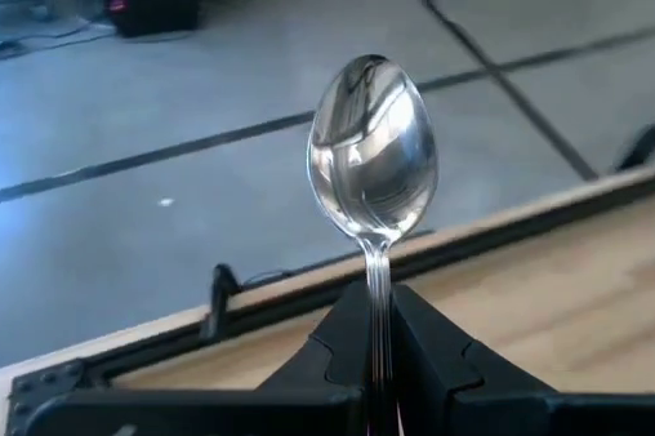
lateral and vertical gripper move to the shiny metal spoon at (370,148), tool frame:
left 0.004 metres; up 0.038 metres
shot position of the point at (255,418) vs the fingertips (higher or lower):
lower
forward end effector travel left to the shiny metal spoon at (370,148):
0.021 metres
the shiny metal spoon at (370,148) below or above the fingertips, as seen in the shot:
above
